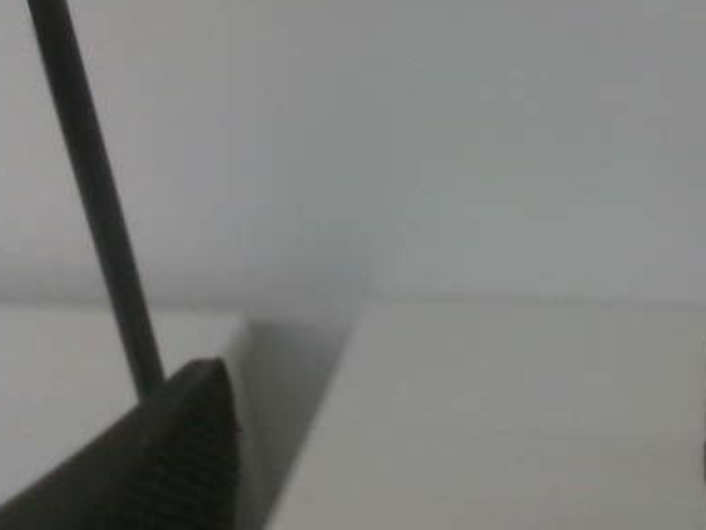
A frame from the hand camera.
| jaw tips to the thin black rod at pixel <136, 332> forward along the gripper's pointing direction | 32.6 centimeters |
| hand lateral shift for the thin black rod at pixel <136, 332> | 18.4 centimeters to the left |
